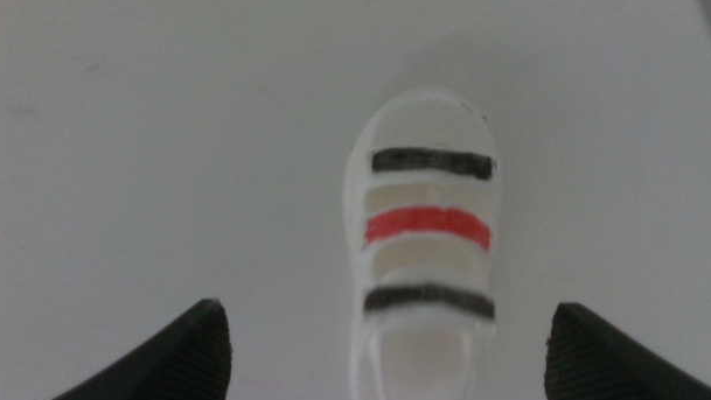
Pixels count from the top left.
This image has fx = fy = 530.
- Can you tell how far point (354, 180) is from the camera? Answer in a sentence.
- Point (354, 180) lies at roughly 19.2 cm from the camera.
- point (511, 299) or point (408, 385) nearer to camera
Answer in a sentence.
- Between point (511, 299) and point (408, 385), the lens is nearest to point (408, 385).
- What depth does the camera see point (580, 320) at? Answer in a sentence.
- Relative to the camera, point (580, 320) sits at a depth of 10.6 cm.
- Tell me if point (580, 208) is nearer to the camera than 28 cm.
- yep
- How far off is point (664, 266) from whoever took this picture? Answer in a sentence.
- The estimated depth of point (664, 266) from the camera is 20.9 cm.
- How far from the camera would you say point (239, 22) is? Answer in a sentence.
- The distance from the camera to point (239, 22) is 21.0 cm.
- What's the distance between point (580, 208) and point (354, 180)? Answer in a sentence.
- The estimated distance from point (354, 180) to point (580, 208) is 9.1 cm.
